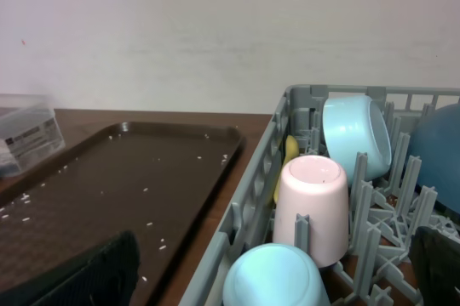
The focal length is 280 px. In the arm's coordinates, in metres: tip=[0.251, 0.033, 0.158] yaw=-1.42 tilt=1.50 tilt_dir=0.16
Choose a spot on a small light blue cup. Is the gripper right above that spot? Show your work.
Small light blue cup: at (273, 265)
Spot straight below the gripper: below the image
Error right in the image ~ -0.002 m
Error up in the image ~ 0.043 m
Image right, in the arm's axes = (cos(yaw), sin(yaw)) = (cos(-1.42), sin(-1.42)) = (0.150, -0.989)
Image up, in the arm's axes = (-sin(yaw), cos(yaw)) = (0.989, 0.150)
Move = error right * image right + error up * image up = -0.002 * (0.150, -0.989) + 0.043 * (0.989, 0.150) = (0.042, 0.008) m
Target = tip + move = (0.251, 0.033) + (0.042, 0.008) = (0.293, 0.041) m
Length of the move = sqrt(0.042**2 + 0.008**2) = 0.043 m
Lined up (within 0.02 m)? 0.043 >= 0.02, so no
